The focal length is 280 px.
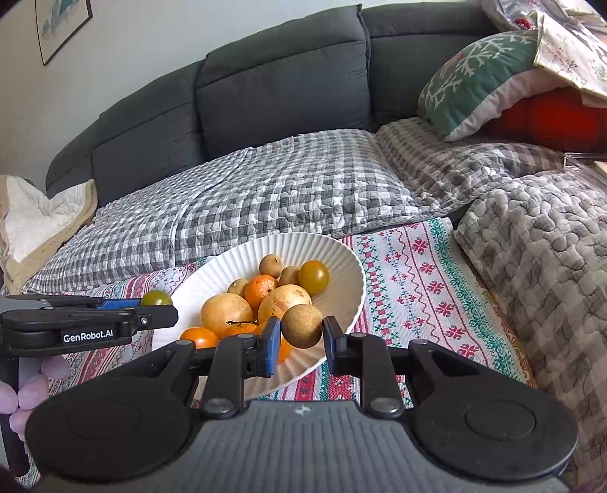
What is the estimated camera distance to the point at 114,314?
129 millimetres

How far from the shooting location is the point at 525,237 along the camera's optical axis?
189mm

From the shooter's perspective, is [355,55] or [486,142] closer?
[486,142]

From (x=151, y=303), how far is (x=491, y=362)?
0.850ft

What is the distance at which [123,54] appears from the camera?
0.877 m

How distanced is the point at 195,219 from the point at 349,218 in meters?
0.245

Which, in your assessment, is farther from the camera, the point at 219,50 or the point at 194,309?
the point at 219,50

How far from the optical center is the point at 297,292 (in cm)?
23.4

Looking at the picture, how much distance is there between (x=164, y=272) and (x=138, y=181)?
717mm

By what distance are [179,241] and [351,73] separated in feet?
2.104

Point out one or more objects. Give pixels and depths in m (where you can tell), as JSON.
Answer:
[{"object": "cream blanket", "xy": [34, 220]}, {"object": "round brown fruit", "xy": [302, 326], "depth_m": 0.135}]

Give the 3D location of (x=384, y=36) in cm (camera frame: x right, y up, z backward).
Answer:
(24.6, 65.2, -61.8)

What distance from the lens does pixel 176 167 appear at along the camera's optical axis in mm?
876

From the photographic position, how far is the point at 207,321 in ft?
0.791

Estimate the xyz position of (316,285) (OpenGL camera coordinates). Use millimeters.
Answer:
(14, -25, -246)

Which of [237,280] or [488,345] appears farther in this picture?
[237,280]

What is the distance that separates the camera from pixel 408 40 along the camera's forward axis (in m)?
0.595

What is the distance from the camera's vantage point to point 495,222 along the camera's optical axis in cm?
23.1
